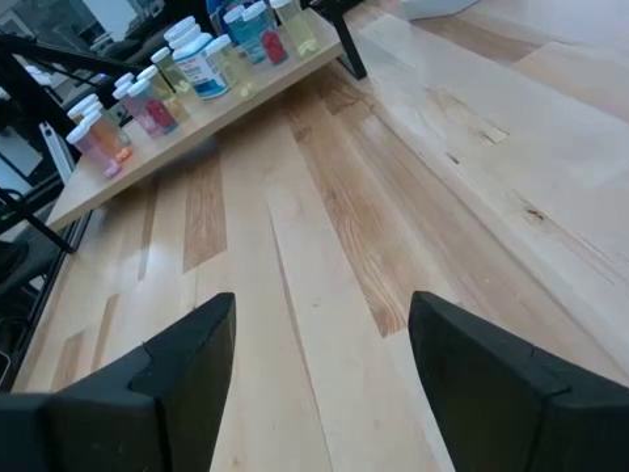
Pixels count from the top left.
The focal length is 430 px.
Is the bottles located at (203, 59) at less than 60 cm from the camera? Yes or no?

Yes.

How far off is the spot at (147, 84) from whoever took this picture? Round it.

46 cm.

Camera distance of the spot at (455, 105)? Round it.

34 cm.

Which is the closer of the two, the spot at (361, 181) or the spot at (554, 294)?

The spot at (554, 294).

Let me check the distance from the spot at (147, 84) to the bottles located at (203, 59). Round it.

7 cm.

Depth to the spot at (554, 413), please. Round it.

6 cm.

Give the depth of the spot at (77, 332) relative to the camera. Round it.

37 cm.

